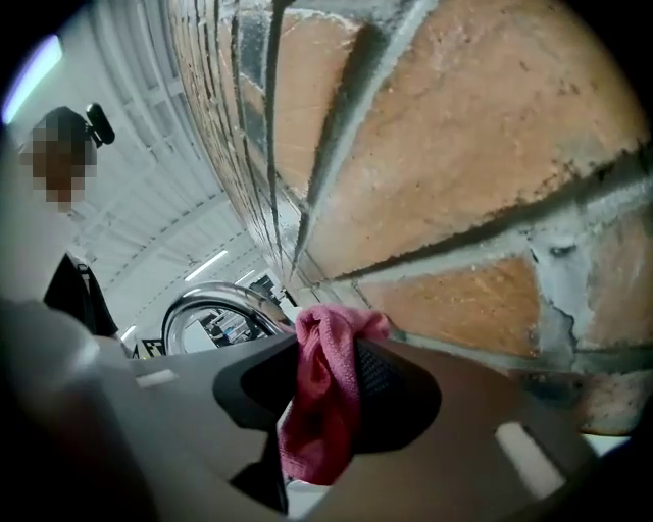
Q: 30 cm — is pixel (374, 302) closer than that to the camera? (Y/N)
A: Y
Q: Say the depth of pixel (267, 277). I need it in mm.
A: 4014 mm
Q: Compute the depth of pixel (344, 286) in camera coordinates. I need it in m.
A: 0.156 m
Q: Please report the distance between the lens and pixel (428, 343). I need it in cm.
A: 8.6 cm
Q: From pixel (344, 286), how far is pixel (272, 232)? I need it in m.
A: 0.232 m
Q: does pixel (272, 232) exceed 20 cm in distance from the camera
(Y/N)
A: Y
